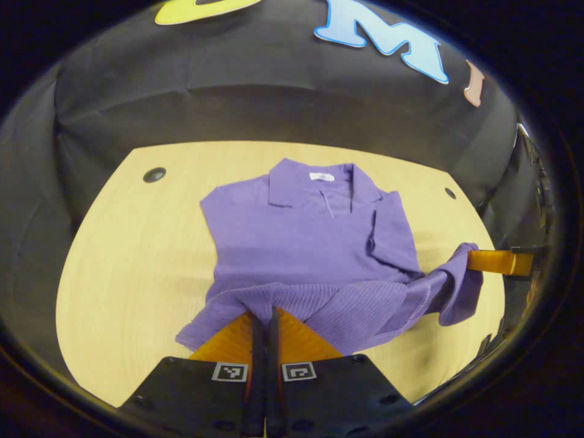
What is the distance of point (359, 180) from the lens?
0.418m

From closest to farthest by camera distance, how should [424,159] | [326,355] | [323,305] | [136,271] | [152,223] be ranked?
1. [326,355]
2. [323,305]
3. [136,271]
4. [152,223]
5. [424,159]

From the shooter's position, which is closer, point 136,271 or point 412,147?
point 136,271

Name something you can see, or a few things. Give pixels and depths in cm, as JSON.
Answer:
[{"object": "purple ribbed cardigan", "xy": [301, 237], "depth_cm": 29.4}, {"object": "light wooden table", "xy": [131, 274], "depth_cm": 21.7}, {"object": "hem", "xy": [295, 301], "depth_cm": 14.1}]

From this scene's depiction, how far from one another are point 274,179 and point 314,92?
0.294 metres

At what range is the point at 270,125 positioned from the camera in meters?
0.478

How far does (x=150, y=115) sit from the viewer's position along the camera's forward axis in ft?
1.246

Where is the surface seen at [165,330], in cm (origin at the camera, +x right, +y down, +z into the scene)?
(-16.3, 17.3, 17.9)

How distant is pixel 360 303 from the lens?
14.3 cm

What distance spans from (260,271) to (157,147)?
542 mm

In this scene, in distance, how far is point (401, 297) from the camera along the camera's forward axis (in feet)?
0.494

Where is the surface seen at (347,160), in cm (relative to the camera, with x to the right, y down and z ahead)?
(16.2, -18.6, 51.7)

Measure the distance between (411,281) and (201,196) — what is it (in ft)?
1.372

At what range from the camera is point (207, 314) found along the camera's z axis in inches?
5.00

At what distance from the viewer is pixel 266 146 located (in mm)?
506

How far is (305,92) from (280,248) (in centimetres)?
43.4

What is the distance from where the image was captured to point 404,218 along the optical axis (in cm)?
33.8

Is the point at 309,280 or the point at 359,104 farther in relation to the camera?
the point at 359,104
